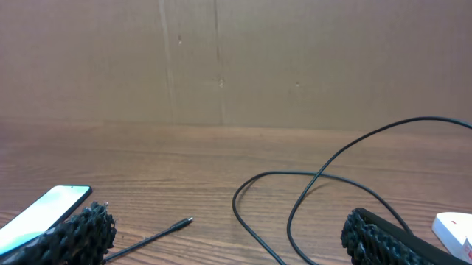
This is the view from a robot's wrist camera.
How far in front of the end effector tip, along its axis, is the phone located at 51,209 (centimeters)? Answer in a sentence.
To be level with the phone located at 51,209, the gripper must still advance 21.3 centimeters.
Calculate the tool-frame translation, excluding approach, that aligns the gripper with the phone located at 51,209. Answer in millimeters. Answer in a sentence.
The sideways and vertical offset from the gripper's axis to the phone located at 51,209 is 286 millimeters left and 194 millimeters down.
